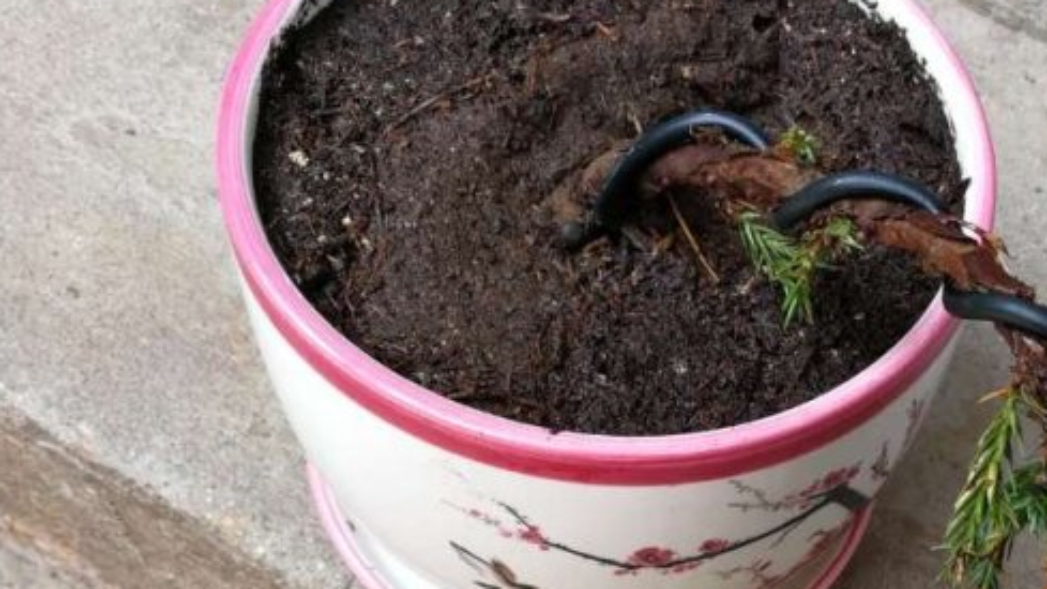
In this image, the depth of the pink rim of pot at (538,438) is roughly 63.7 centimeters.
The distance from the camera to the white ceramic pot at (583,495) is 65.0 centimeters.
